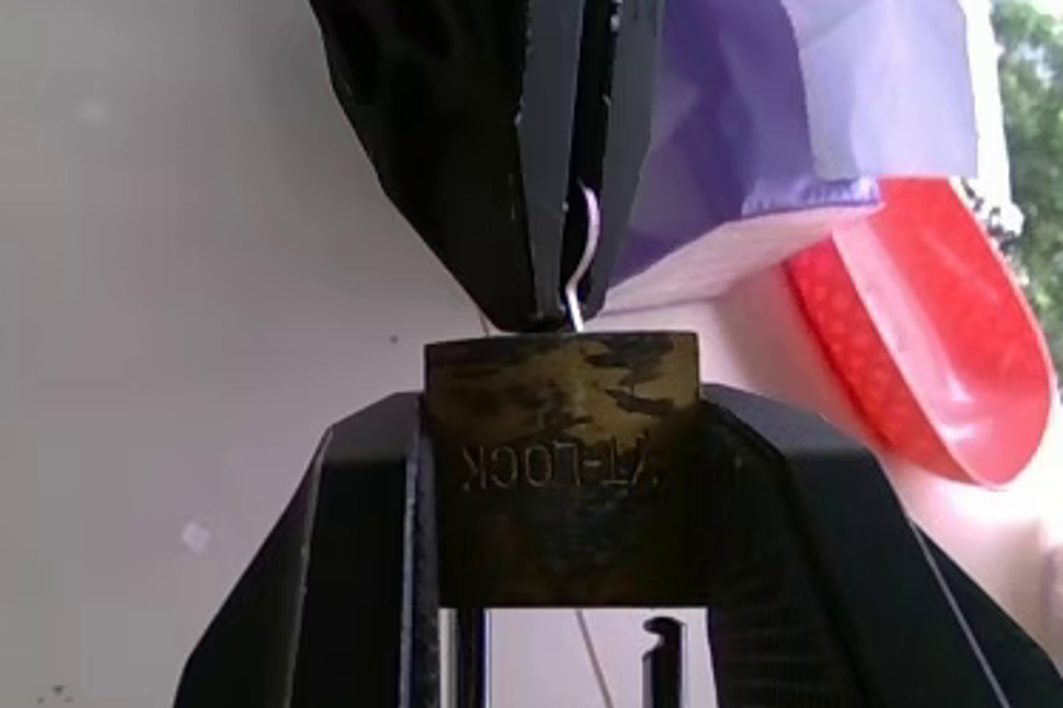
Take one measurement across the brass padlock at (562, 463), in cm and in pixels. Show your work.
Actual size ≈ 2.2 cm
Edges: (562, 336), (562, 604)
Size in the image = 604 - 336 = 268 px
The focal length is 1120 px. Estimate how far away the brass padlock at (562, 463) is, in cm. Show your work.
Distance from the camera = focal length · actual size / size in the image = 1120 · 2.2 / 268 = 9.2 cm
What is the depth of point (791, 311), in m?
0.379
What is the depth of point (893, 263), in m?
0.412
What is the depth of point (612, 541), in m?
0.091
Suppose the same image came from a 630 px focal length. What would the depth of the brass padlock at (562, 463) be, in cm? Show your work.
Distance from the camera = focal length · actual size / size in the image = 630 · 2.2 / 268 = 5.2 cm
